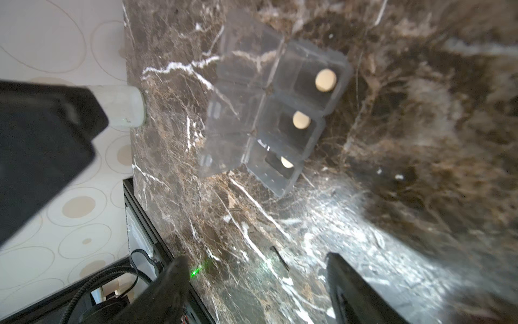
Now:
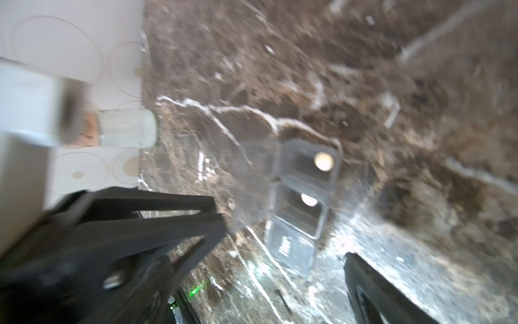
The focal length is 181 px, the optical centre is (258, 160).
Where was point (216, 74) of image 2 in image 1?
[196, 25]
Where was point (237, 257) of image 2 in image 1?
[231, 221]
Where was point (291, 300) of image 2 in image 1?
[286, 253]
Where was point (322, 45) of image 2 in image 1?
out of view
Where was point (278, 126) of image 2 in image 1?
[261, 63]
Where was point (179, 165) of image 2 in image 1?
[168, 138]
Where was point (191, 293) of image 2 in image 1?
[192, 274]
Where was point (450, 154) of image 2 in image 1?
[450, 34]
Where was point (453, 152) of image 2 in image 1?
[454, 31]
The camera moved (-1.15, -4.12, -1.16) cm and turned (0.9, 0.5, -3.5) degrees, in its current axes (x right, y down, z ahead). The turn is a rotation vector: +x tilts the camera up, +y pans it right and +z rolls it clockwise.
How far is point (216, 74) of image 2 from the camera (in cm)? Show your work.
In image 1: (196, 25)
Lens distortion: small, but non-square pixels can throw off triangulation
Depth ≈ 19.8 cm
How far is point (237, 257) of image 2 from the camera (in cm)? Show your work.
In image 1: (231, 221)
Lens distortion: small, but non-square pixels can throw off triangulation
Depth ≈ 21.2 cm
